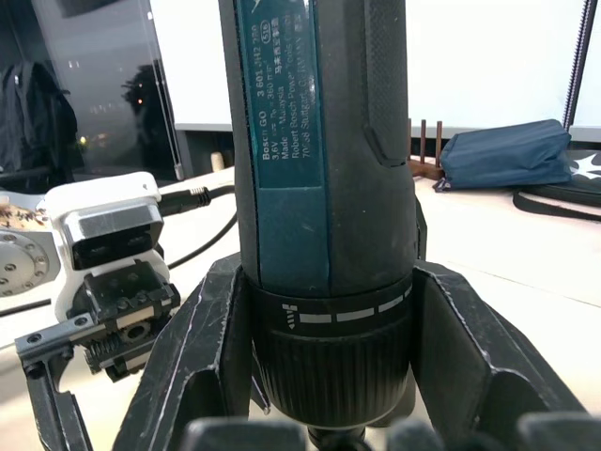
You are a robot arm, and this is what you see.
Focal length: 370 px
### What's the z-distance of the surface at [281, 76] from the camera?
2.5 inches

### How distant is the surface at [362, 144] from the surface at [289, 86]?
0.6 inches

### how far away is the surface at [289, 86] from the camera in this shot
2.5 inches

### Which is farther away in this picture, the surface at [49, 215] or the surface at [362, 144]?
the surface at [49, 215]

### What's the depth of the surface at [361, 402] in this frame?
3.0 inches

